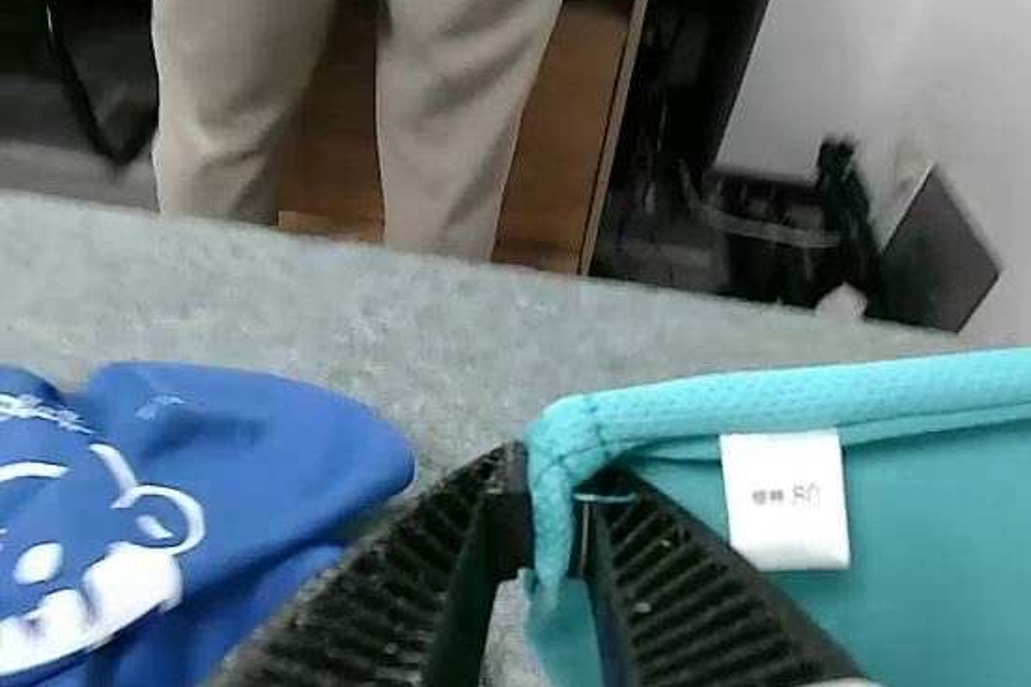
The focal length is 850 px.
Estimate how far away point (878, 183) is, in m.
1.469
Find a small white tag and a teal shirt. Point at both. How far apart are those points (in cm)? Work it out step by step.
Small white tag: pixel (785, 495), depth: about 12.9 cm
Teal shirt: pixel (934, 590), depth: about 14.3 cm
Offset across the image: about 3.4 cm
Depth offset = 14.3 - 12.9 = 1.4 cm
Total distance = sqrt(offset across the image^2 + depth offset^2) = sqrt(3.4^2 + 1.4^2) = 3.7 cm
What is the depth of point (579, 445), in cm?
12.1
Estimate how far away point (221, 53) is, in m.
0.745
